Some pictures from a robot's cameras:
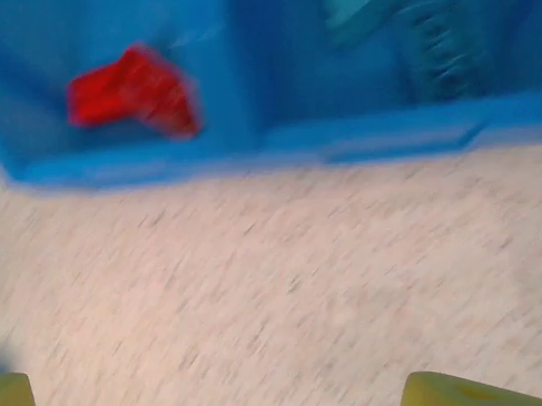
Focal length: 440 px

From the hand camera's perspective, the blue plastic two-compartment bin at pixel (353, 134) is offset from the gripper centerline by two centimetres up.
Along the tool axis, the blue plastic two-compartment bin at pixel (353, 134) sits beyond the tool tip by fourteen centimetres.
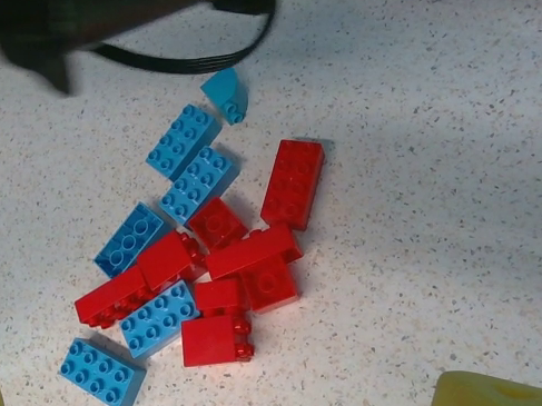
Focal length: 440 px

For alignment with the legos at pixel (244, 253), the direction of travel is right.
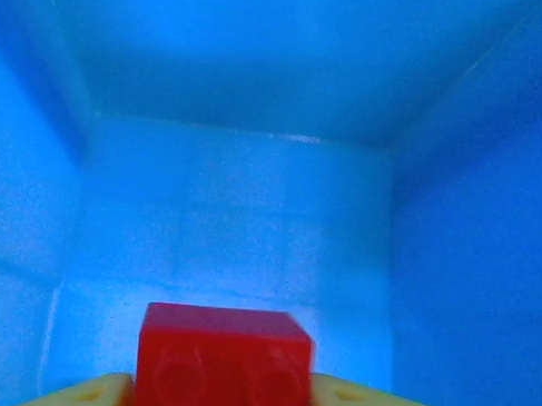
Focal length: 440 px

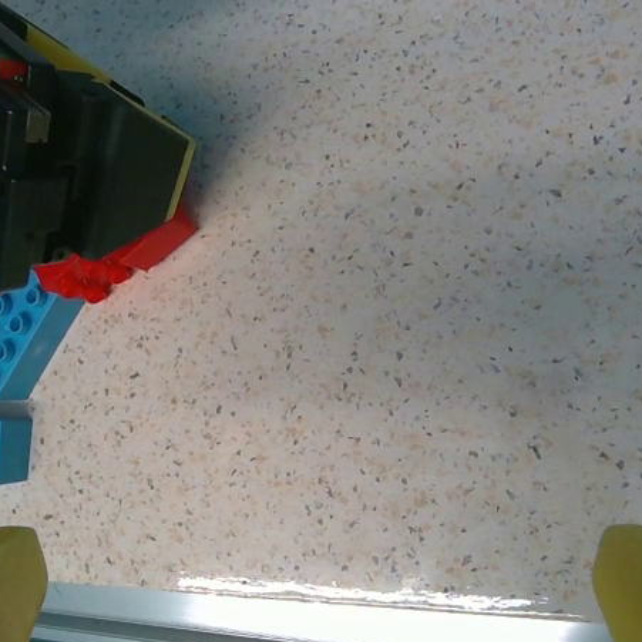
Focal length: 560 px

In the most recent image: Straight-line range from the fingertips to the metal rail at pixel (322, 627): fifteen centimetres.
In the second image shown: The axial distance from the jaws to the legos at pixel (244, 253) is twenty centimetres.
